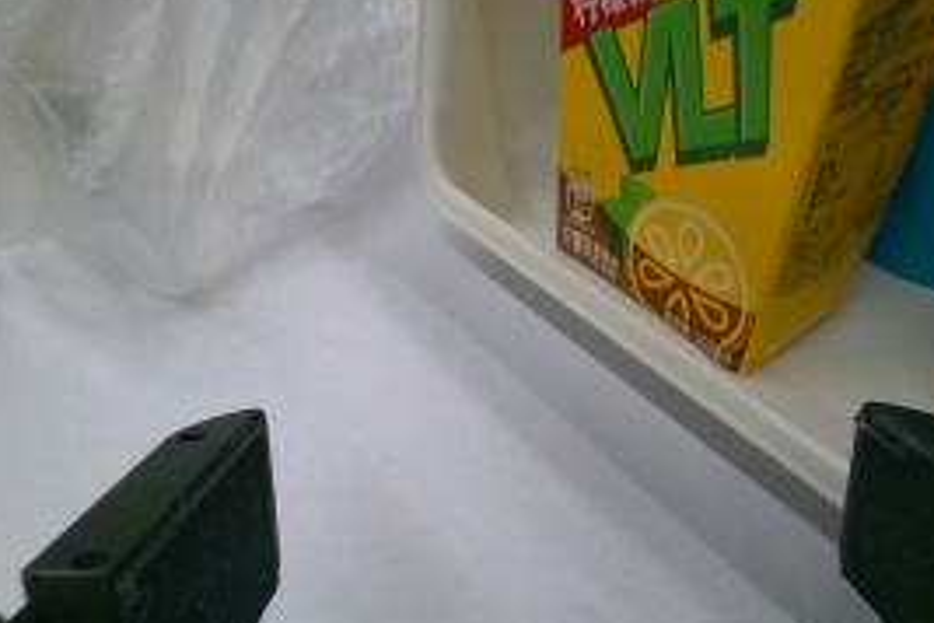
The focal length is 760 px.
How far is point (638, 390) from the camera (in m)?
0.175
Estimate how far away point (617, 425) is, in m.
0.169
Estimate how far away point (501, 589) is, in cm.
14.6
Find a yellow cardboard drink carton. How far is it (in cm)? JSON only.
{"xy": [746, 82], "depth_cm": 13.1}
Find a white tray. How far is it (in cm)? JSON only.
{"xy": [897, 351], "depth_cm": 17.6}
